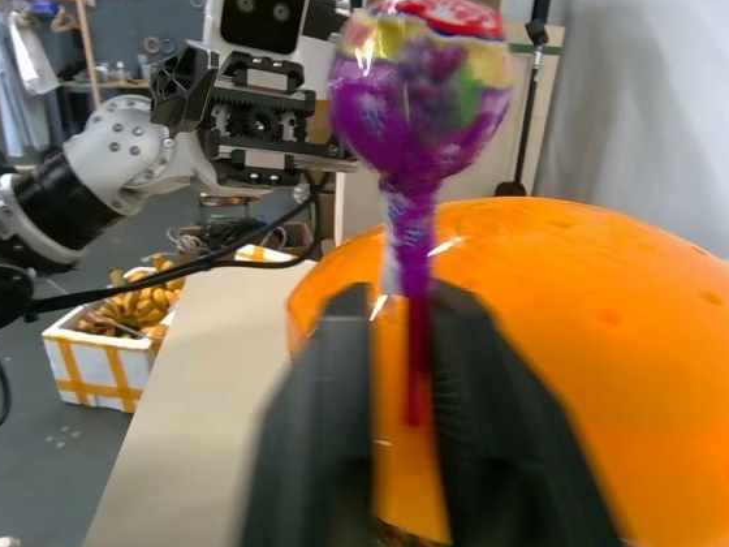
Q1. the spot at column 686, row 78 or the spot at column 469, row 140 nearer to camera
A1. Should be the spot at column 469, row 140.

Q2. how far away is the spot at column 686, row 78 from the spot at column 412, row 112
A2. About 99 centimeters apart.

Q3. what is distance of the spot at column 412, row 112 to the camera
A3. 8 centimeters or so.

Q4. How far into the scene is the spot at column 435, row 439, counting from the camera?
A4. It's 8 centimeters away.

